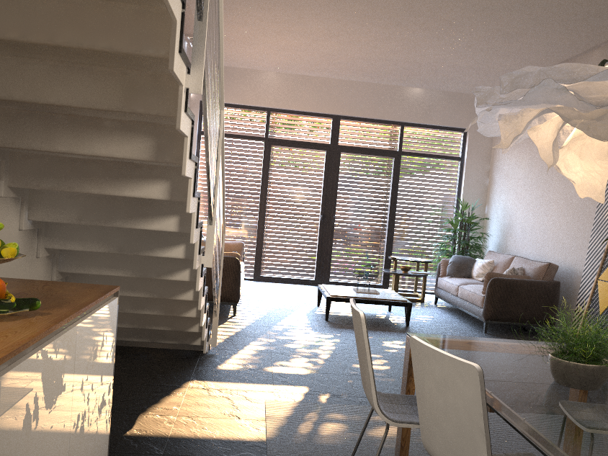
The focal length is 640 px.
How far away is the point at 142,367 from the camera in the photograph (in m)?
4.88

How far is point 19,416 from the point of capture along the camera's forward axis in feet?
5.85

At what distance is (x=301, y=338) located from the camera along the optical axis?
645 cm

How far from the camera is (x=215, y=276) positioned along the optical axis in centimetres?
477

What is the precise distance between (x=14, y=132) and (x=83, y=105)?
0.48 meters

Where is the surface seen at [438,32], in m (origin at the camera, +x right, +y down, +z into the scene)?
(1.52, -2.21, 7.22)

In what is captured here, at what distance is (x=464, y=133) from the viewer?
11.0 metres

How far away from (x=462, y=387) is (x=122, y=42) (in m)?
1.63

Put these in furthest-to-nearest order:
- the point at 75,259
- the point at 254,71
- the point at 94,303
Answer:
the point at 254,71 → the point at 75,259 → the point at 94,303

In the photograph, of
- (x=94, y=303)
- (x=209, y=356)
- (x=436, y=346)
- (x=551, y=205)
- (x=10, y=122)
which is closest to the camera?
(x=94, y=303)

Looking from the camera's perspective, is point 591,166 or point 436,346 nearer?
point 591,166

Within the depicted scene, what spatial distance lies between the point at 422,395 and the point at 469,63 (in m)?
7.14

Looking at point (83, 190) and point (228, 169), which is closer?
point (83, 190)

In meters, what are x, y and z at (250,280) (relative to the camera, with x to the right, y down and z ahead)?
(-0.91, 0.89, 10.82)

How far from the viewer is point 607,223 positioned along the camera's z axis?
22.8ft

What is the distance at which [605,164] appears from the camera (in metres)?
2.31

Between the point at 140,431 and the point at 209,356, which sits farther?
the point at 209,356

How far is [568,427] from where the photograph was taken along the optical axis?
1.96 m

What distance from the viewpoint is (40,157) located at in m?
3.13

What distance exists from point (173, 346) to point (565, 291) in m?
4.99

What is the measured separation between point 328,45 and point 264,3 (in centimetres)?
161

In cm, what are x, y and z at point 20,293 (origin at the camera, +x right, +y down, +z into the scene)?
(-113, 26, 258)

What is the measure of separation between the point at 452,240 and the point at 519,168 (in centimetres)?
151
